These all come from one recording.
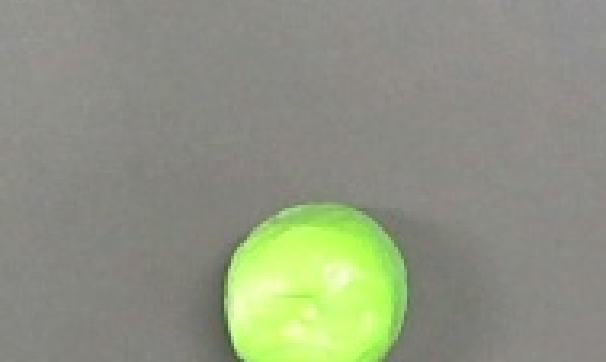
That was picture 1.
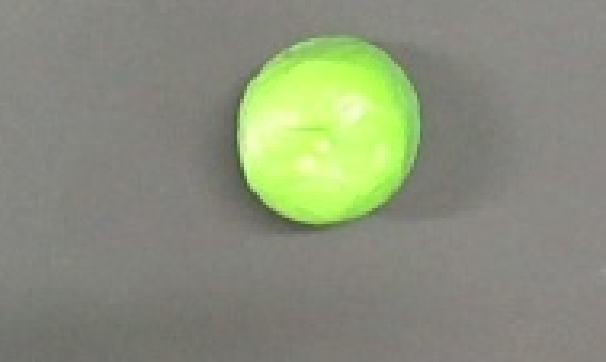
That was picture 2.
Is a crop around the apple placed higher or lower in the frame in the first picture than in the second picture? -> Lower
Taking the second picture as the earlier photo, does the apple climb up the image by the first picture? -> No
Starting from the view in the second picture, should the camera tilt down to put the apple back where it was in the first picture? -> No
